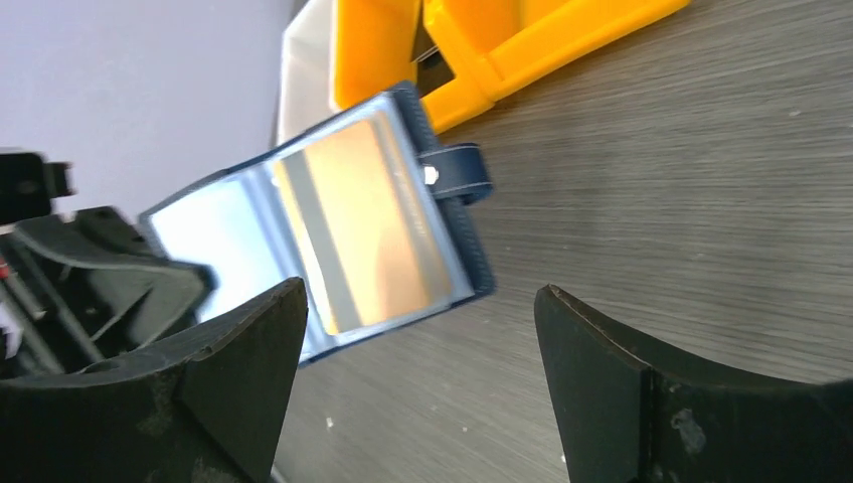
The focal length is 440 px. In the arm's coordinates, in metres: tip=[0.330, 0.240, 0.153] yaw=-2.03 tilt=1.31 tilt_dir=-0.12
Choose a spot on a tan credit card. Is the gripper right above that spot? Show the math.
Tan credit card: pixel (372, 221)
Spot straight below the gripper: (618, 318)
Offset right in the image ≈ -0.036 m
Offset up in the image ≈ 0.035 m
Image right, in the arm's axes = (cos(yaw), sin(yaw)) = (cos(-2.03), sin(-2.03)) = (-0.443, -0.896)
Image up, in the arm's axes = (-sin(yaw), cos(yaw)) = (0.896, -0.443)
Move = offset right * image right + offset up * image up = -0.036 * (-0.443, -0.896) + 0.035 * (0.896, -0.443) = (0.047, 0.017) m
New position = tip + move = (0.330, 0.240) + (0.047, 0.017) = (0.377, 0.257) m
Length of the move = sqrt(0.047^2 + 0.017^2) = 0.050 m
Lined up (within 0.02 m)? 0.050 >= 0.02, so no
